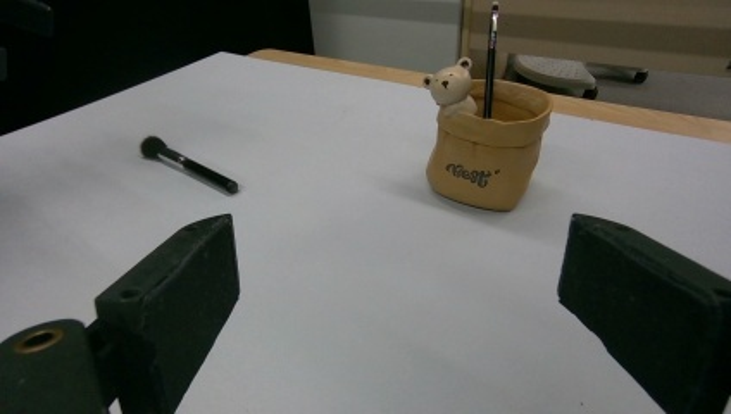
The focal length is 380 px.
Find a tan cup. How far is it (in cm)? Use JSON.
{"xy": [483, 159], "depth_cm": 25.9}
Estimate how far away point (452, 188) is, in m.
0.288
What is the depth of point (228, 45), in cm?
142.4
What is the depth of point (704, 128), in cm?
38.8
